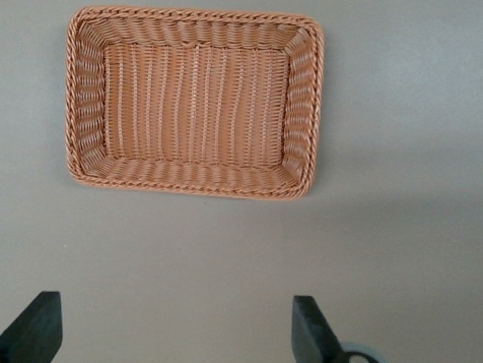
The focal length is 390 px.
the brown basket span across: 24.5 centimetres
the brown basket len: 34.6 centimetres
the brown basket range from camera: 55.2 centimetres
